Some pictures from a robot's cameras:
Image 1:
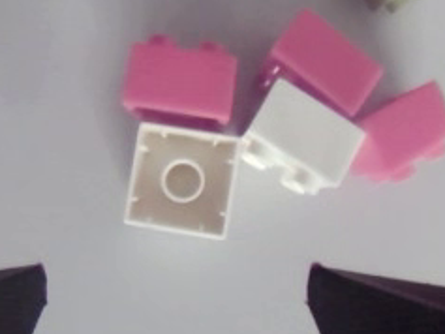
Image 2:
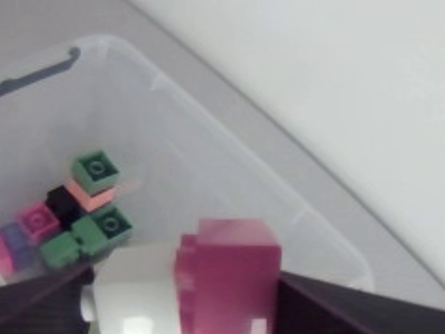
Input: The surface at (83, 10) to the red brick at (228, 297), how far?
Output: 67.0cm.
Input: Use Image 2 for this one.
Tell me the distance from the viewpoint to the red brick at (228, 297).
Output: 9.8cm.
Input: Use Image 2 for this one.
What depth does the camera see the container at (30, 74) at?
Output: 29.3cm.
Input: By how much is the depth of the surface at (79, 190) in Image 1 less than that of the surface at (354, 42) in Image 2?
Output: 32.3cm.
